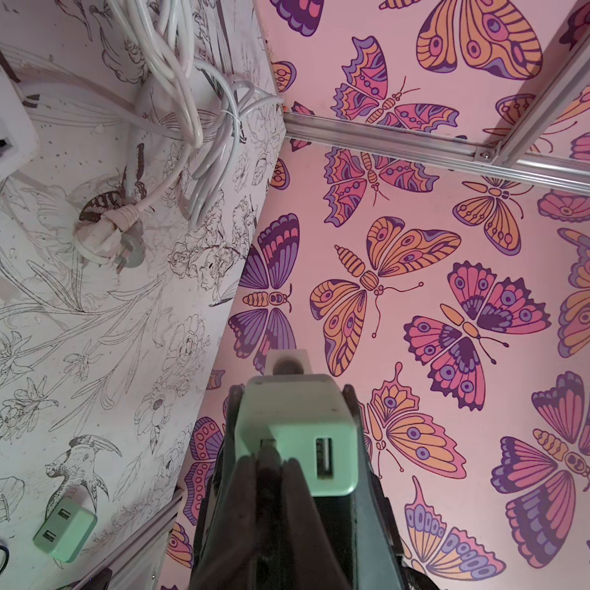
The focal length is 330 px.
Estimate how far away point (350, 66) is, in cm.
52.7
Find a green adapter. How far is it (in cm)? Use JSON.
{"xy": [64, 533], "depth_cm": 31.1}
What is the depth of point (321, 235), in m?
0.67
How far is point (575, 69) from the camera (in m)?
0.39
